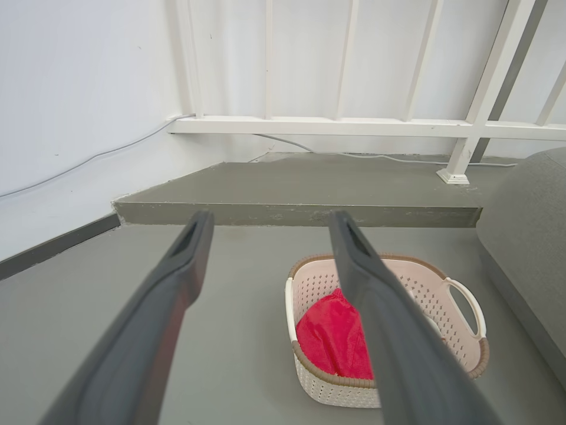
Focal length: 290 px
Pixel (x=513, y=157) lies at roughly 1107 mm from the camera.
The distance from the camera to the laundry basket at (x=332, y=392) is 418 mm.
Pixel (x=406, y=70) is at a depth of 952 mm.
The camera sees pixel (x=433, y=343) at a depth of 65 mm.
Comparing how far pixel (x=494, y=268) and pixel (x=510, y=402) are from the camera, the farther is pixel (x=494, y=268).
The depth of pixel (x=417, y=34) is 885 mm.
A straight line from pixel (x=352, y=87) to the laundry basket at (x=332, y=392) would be 890 mm long.
